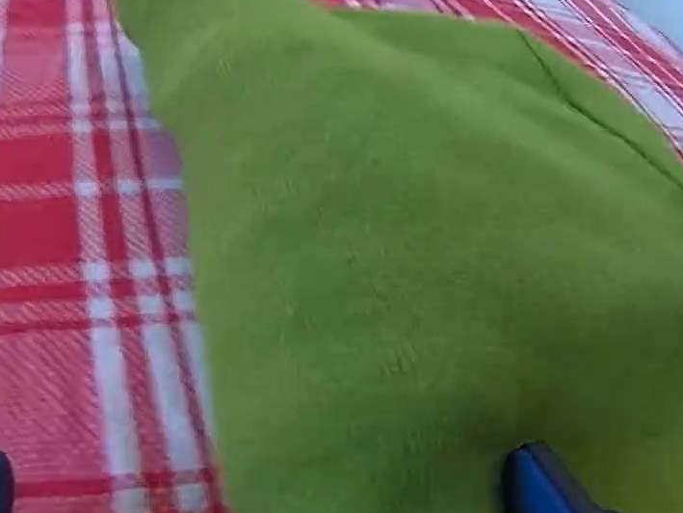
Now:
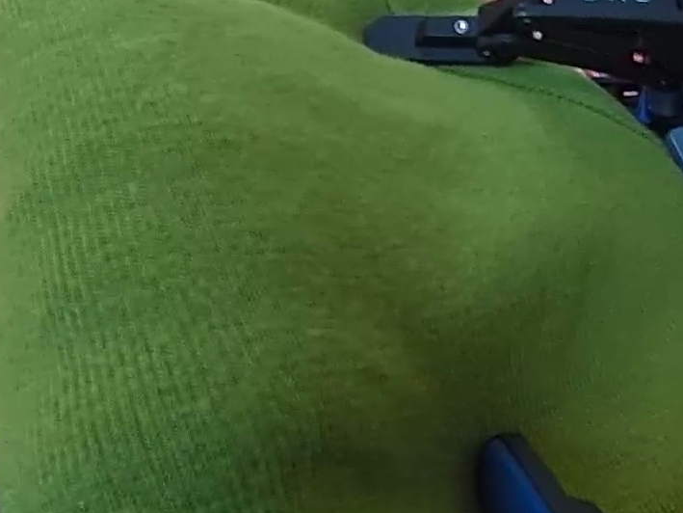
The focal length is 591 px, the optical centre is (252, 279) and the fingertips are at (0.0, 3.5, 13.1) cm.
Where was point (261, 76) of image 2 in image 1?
[450, 143]
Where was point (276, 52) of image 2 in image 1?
[460, 122]
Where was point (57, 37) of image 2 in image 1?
[272, 90]
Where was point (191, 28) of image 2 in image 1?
[390, 95]
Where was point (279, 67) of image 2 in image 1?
[463, 136]
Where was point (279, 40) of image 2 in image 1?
[461, 111]
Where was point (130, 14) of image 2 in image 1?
[342, 80]
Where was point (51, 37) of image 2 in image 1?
[266, 89]
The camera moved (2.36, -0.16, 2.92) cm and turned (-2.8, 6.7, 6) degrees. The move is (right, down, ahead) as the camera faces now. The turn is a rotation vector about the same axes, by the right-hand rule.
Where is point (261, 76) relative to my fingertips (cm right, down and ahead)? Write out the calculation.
Match in image 1: (450, 143)
Lens distortion: too large to triangulate
Estimated depth ~ 11.1 cm
Right of the camera ~ 0.2 cm
Down from the camera ~ -4.0 cm
From the fingertips = (right, down, depth) - fingertips = (0.2, -4.0, 11.1) - (0.0, 3.5, 13.1) = (0.2, -7.5, -2.0) cm
Between the fingers? no
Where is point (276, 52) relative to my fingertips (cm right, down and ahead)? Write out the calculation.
Match in image 1: (460, 122)
Lens distortion: too large to triangulate
Estimated depth ~ 12.0 cm
Right of the camera ~ 0.5 cm
Down from the camera ~ -4.9 cm
From the fingertips = (right, down, depth) - fingertips = (0.5, -4.9, 12.0) - (0.0, 3.5, 13.1) = (0.5, -8.4, -1.1) cm
Between the fingers? no
